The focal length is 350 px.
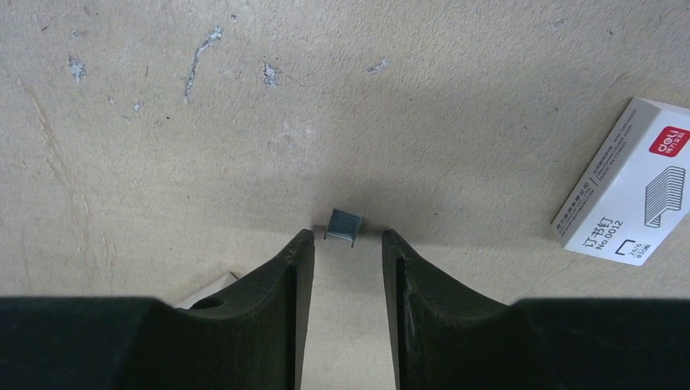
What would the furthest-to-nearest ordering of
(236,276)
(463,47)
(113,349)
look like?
(236,276) → (463,47) → (113,349)

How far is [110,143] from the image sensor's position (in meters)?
0.140

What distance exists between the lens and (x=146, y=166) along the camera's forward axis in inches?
5.69

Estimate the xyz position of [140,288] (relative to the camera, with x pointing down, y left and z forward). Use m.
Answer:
(0.047, 0.112, 0.185)

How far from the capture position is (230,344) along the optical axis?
0.161 feet

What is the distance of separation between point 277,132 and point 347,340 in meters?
0.121

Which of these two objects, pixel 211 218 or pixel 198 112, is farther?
pixel 211 218

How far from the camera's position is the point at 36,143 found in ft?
0.470

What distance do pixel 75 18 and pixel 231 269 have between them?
114 mm

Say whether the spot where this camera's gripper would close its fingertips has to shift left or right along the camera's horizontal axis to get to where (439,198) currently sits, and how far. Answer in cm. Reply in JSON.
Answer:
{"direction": "right", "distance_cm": 3.6}

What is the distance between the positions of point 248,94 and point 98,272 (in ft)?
0.437

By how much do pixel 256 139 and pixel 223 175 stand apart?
2.3cm

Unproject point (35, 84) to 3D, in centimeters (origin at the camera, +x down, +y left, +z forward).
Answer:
(-4.3, 11.7, 13.0)

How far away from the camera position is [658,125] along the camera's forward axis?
0.102 metres

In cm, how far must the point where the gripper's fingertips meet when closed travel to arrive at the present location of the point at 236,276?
6.4

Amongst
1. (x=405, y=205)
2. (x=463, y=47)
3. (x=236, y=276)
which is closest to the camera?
(x=463, y=47)

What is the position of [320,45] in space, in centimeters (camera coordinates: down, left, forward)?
(-5.0, 1.0, 11.4)

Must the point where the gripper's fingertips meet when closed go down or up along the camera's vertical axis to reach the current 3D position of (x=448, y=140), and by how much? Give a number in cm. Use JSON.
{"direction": "up", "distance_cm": 3.7}

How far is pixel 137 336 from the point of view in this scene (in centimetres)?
3.2

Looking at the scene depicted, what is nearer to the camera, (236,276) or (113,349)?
(113,349)

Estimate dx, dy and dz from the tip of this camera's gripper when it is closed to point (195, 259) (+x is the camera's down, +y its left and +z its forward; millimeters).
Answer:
(13, 74, 20)

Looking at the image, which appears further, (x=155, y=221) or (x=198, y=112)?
(x=155, y=221)

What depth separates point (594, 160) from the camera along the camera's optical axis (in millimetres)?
123

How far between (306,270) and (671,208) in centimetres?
12.3

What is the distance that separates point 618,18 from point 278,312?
0.409ft

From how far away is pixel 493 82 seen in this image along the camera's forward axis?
0.115 metres

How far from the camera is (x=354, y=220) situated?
0.487ft
